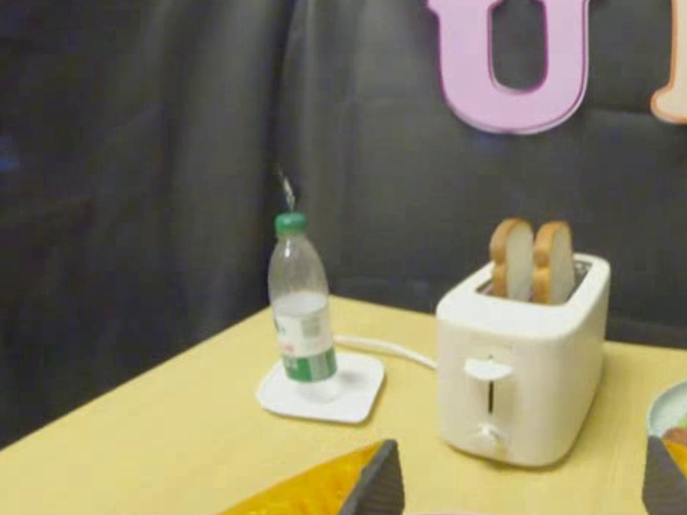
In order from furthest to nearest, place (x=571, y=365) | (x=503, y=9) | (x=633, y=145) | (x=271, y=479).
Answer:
1. (x=503, y=9)
2. (x=633, y=145)
3. (x=271, y=479)
4. (x=571, y=365)

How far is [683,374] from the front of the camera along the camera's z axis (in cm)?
49.5

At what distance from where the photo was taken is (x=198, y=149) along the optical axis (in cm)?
94.4

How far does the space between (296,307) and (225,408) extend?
6.91 inches

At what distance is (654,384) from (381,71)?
741 millimetres

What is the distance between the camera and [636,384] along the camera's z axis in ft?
1.637

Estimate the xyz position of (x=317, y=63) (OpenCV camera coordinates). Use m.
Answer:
(-0.081, -0.431, 0.922)

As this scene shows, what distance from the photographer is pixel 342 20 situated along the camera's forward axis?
2.871 ft

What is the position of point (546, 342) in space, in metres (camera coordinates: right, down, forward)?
(0.154, 0.078, 0.355)

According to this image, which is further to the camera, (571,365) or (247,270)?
(247,270)

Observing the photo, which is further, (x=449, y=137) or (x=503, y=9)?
(x=449, y=137)

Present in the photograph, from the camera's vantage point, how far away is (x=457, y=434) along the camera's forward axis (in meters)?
0.431

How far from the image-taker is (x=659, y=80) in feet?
1.821

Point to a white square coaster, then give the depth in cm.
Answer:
(321, 390), 55.8 cm

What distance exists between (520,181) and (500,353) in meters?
0.464

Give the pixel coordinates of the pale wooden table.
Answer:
(89, 460)

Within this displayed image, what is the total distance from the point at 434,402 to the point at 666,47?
640 mm

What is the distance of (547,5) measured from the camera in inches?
24.67

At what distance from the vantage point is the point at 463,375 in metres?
0.405
